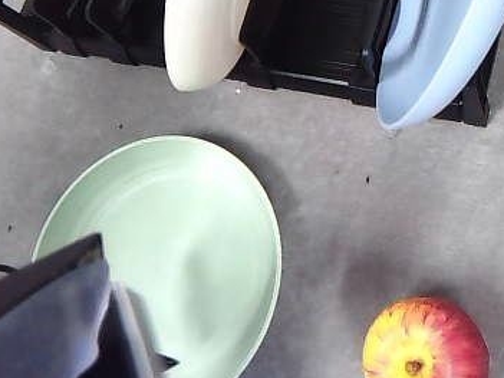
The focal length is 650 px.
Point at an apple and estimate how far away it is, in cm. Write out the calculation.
Location: (424, 351)
Endpoints: (362, 362), (488, 362)
Size in pixels = 488 − 362 = 126 px
Real size ≈ 7.0 cm
Depth = focal length × real size / size in pixels = 650 × 7.0 / 126 = 36.1 cm
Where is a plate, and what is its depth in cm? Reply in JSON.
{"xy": [185, 222], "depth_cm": 48.4}
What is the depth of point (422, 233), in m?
0.436
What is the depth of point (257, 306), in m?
0.437
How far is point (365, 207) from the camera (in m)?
0.452
